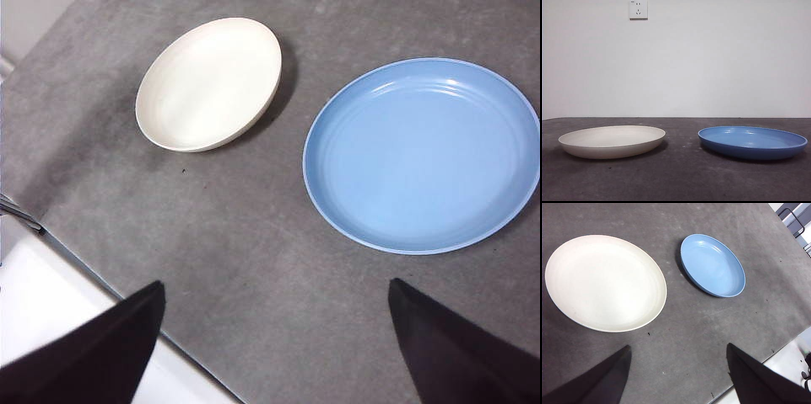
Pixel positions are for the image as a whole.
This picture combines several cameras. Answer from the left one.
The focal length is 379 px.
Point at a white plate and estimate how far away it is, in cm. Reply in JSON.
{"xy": [209, 82], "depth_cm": 49.9}
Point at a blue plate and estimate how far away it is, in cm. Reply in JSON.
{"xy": [422, 153], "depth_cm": 35.5}
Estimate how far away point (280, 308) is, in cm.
34.5
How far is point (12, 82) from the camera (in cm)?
67.8
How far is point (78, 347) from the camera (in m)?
0.08
